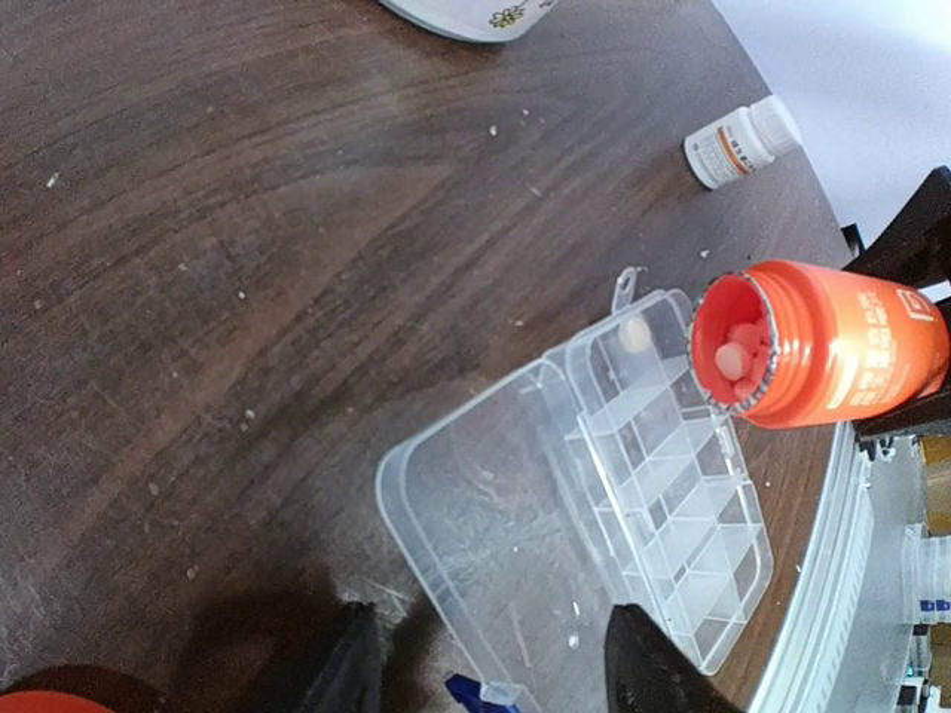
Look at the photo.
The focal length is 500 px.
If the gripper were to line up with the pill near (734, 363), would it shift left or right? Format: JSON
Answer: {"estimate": "right"}
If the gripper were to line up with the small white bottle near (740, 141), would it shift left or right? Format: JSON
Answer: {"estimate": "right"}
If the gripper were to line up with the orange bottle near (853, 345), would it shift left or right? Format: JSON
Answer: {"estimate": "right"}
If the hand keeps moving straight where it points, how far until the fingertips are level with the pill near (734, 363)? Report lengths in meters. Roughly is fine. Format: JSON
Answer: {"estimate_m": 0.06}
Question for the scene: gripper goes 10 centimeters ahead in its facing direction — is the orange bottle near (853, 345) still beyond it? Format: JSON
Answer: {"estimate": false}
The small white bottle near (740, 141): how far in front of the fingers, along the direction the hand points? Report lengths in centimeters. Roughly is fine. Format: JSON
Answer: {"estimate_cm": 17}
